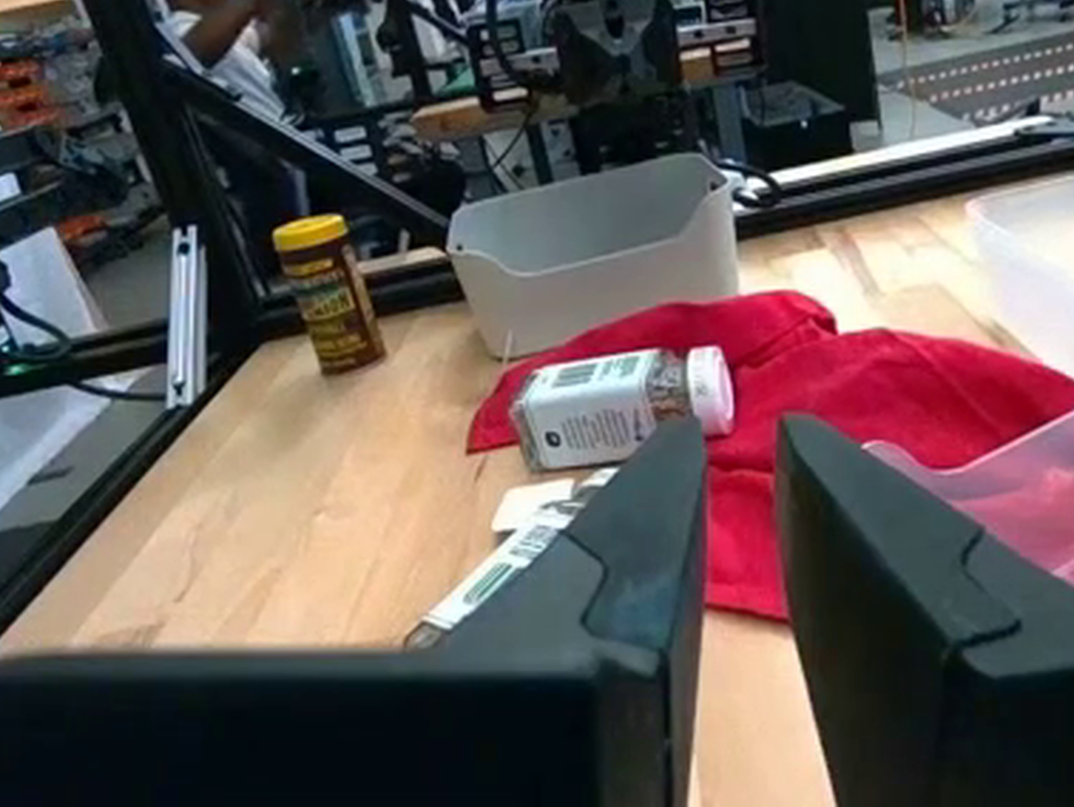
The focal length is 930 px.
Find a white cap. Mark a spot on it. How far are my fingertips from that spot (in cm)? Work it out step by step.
Where the fingertips would meet: at (747, 454), depth ≈ 10.9 cm
White cap: at (708, 379), depth ≈ 44.6 cm
Ahead = object depth − fingertip depth = 44.6 − 10.9 = 33.7 cm
Right of the fingertips ≈ 1.4 cm
Down from the fingertips ≈ 2.1 cm
Total distance = √(ahead² + right² + down²) = √(33.7² + 1.4² + 2.1²) = 33.8 cm
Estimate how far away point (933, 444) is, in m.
0.385
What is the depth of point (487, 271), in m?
0.589
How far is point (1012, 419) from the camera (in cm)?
37.7
